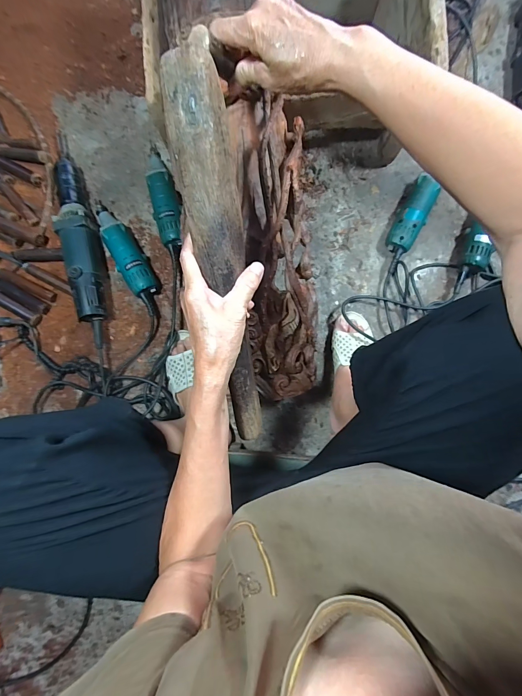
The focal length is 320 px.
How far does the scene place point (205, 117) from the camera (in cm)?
27.2

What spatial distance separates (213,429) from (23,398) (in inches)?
21.95

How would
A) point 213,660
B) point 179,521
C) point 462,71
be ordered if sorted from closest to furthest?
point 213,660, point 179,521, point 462,71

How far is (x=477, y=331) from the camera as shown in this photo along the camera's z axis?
268 mm

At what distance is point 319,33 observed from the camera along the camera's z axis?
273mm

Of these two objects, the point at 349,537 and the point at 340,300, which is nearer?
the point at 349,537

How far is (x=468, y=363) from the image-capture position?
271 mm

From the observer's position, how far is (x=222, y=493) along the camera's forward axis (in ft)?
1.130

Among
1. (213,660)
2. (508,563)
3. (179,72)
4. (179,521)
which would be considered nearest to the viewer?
(508,563)

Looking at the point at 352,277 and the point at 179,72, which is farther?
the point at 352,277

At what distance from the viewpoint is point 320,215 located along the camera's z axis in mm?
677

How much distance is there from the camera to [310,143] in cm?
68.4

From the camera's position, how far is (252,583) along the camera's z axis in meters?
0.224

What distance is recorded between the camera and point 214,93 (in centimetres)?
27.3

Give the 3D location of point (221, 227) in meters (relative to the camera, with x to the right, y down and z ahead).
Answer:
(-0.038, -0.114, 0.305)

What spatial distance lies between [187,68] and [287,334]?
30.3cm

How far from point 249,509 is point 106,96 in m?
0.870

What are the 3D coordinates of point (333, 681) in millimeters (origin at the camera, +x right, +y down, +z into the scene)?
(41, 186, 179)

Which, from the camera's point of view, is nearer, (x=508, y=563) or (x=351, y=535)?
(x=508, y=563)

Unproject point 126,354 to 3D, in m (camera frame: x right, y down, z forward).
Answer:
(-0.278, 0.013, 0.667)

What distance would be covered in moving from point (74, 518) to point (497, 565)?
0.302 m

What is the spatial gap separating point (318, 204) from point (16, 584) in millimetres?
725

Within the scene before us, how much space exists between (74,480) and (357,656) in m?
0.242
